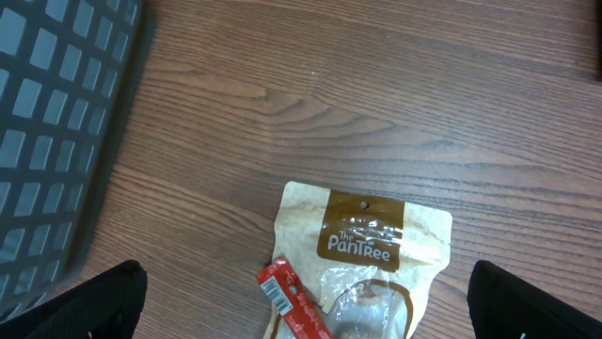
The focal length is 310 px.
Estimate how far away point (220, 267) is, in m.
0.304
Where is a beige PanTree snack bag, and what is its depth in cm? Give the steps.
Position in the image: (362, 244)
Edges: (274, 253), (432, 280)
Size in pixels = sqrt((432 - 274)^2 + (280 - 253)^2) = 160 px
Actual size ≈ 14.5 cm
Distance = focal length * actual size / size in pixels = 310 * 14.5 / 160 = 28.1 cm
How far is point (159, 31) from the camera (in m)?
0.340
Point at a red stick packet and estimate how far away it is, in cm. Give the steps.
Position in the image: (278, 281)
Edges: (280, 314), (308, 296)
Size in pixels = sqrt((308 - 280)^2 + (314 - 296)^2) = 33 px
Actual size ≈ 2.9 cm
Distance = focal length * actual size / size in pixels = 310 * 2.9 / 33 = 27.2 cm
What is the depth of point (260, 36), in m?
0.322
